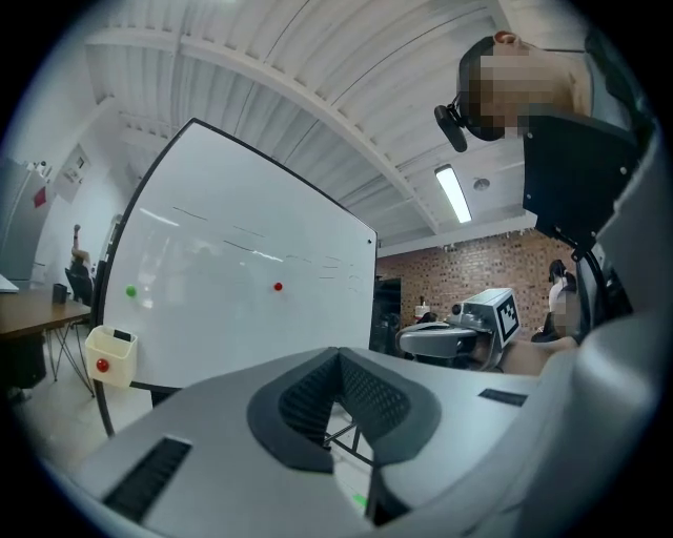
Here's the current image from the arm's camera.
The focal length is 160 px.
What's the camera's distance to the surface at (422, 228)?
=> 377.3 cm
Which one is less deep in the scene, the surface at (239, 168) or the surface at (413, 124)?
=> the surface at (239, 168)
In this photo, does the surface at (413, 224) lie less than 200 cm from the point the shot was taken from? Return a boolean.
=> false
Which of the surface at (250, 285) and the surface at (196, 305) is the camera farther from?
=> the surface at (250, 285)
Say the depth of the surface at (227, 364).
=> 45.8 cm
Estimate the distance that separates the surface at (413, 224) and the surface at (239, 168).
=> 395.5 cm
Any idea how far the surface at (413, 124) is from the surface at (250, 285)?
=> 239.6 cm
